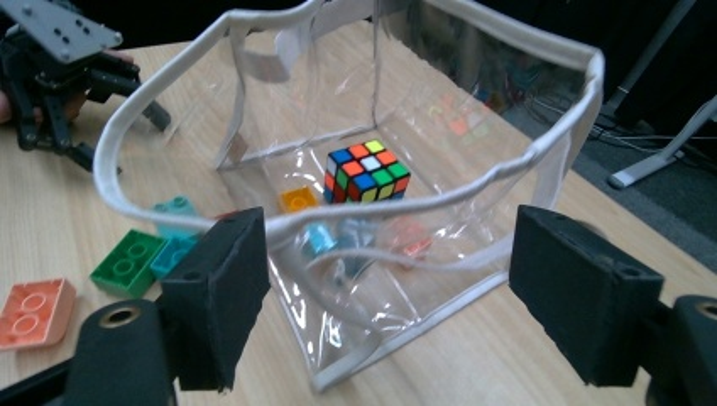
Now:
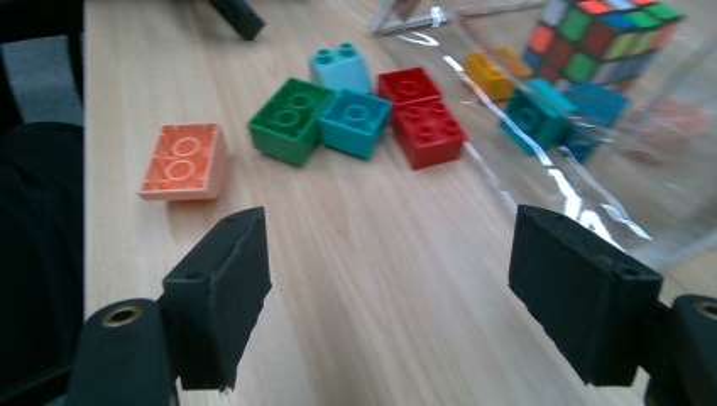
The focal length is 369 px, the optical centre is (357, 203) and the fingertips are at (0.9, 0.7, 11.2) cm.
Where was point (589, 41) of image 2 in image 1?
[351, 191]
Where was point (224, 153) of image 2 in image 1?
[71, 297]
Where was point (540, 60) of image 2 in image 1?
[331, 197]
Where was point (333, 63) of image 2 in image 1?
[168, 213]
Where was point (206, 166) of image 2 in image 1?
[49, 318]
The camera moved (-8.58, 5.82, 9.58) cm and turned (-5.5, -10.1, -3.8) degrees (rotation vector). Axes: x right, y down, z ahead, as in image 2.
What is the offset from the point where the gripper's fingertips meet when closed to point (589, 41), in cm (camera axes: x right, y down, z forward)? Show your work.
In image 1: (351, 191)
Lens distortion: small
With the camera's turn undone = (351, 191) rotated by (5.5, 10.1, 3.8) degrees = (419, 157)
Parallax in x = 419 - 589 = -170 px
Pixels from centre = 419 - 357 = 62 px
Depth = (focal length * move right - pixels from centre * move ahead) / parallax = (369 * (-8.58) - 62 * 9.58) / (-170) = (-3166.02 - 593.96) / (-170) = -3759.98 / (-170) = 22.1 cm
Right of the camera = (x - centre x) * depth / focal length = (589 - 357) * 22.1 / 369 = 13.9 cm
Down from the camera = (y - centre y) * depth / focal length = (41 - 203) * 22.1 / 369 = -9.7 cm
Offset = (right, down, depth) - fingertips = (13.9, -9.7, 22.1) - (0.9, 0.7, 11.2) = (13.0, -10.4, 10.9) cm
Is that point where the fingertips would close? no
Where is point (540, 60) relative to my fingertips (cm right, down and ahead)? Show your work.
In image 1: (331, 197)
Lens distortion: small
With the camera's turn undone = (331, 197) rotated by (5.5, 10.1, 3.8) degrees = (398, 162)
Parallax in x = 398 - 540 = -142 px
Pixels from centre = 398 - 357 = 41 px
Depth = (focal length * move right - pixels from centre * move ahead) / parallax = (369 * (-8.58) - 41 * 9.58) / (-142) = (-3166.02 - 392.78) / (-142) = -3558.8 / (-142) = 25.1 cm
Right of the camera = (x - centre x) * depth / focal length = (540 - 357) * 25.1 / 369 = 12.4 cm
Down from the camera = (y - centre y) * depth / focal length = (60 - 203) * 25.1 / 369 = -9.7 cm
Offset = (right, down, depth) - fingertips = (12.4, -9.7, 25.1) - (0.9, 0.7, 11.2) = (11.5, -10.4, 13.9) cm
Is that point where the fingertips would close? no
